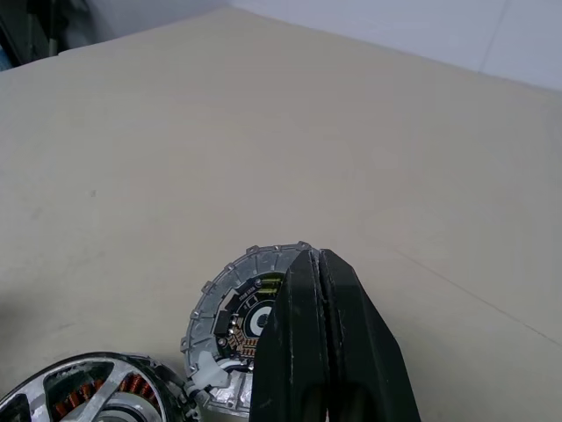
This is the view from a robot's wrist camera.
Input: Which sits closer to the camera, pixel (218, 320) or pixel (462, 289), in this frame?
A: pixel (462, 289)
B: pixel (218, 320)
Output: B
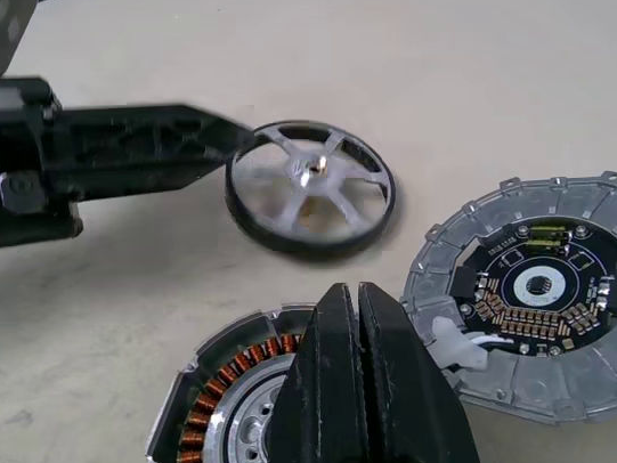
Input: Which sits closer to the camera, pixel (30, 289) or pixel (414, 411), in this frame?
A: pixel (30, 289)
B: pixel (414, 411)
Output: B
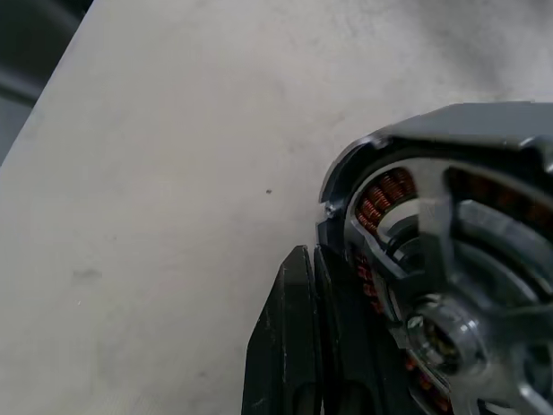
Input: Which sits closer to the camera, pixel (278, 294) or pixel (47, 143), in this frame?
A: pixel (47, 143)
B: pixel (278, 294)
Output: B
